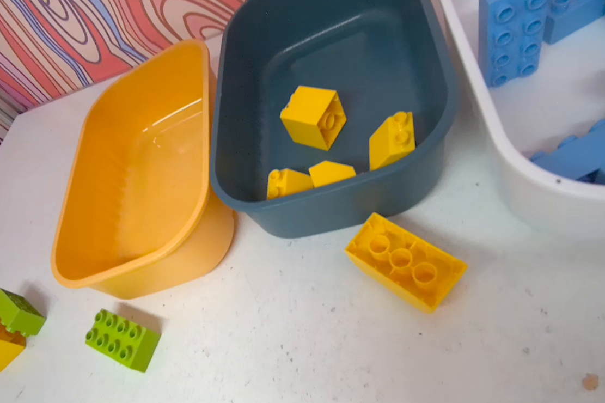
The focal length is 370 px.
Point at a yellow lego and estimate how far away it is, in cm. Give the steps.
Location: (398, 260)
Opposite edges: (359, 231), (448, 291)
Size in the image = √((448 - 359)² + (291 - 231)²) = 107 px
Physical size ≈ 6.2 cm
Distance from the camera = focal length · physical size / size in the image = 370 · 6.2 / 107 = 21.4 cm
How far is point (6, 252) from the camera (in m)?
0.502
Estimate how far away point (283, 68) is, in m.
0.385
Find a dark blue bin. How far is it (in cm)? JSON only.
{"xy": [341, 26], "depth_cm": 36.4}
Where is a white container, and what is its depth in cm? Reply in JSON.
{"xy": [540, 108], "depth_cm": 24.1}
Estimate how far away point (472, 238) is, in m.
0.228
